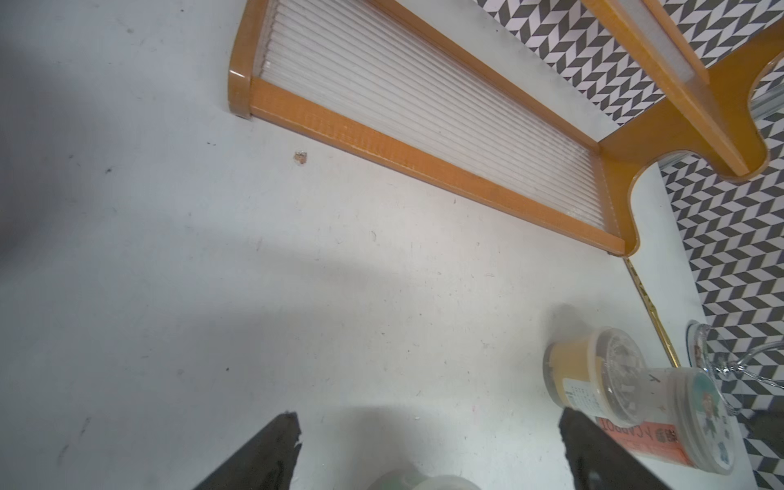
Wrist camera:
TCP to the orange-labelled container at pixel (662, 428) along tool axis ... 9.4 centimeters
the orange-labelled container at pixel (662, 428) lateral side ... right
